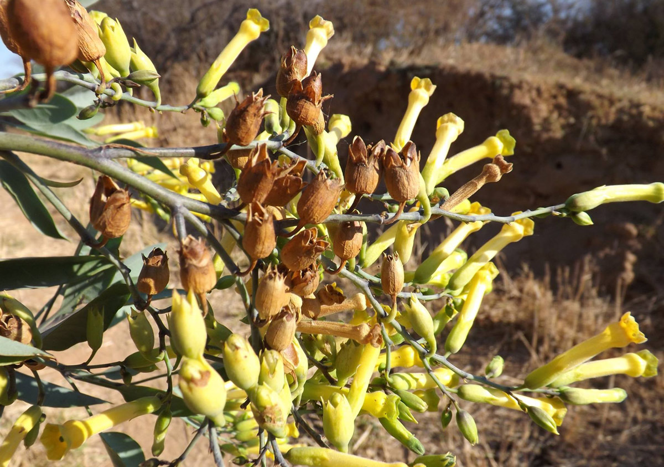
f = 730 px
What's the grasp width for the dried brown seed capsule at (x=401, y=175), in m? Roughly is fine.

about 0.01 m

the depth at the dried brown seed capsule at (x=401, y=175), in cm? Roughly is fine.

about 18 cm

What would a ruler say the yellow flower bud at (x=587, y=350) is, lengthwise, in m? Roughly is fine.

about 0.04 m

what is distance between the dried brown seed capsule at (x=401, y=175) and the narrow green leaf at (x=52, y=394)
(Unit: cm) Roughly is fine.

about 13 cm

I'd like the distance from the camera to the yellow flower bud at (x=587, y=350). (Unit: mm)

about 219 mm

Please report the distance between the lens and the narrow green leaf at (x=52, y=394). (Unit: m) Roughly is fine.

about 0.23 m

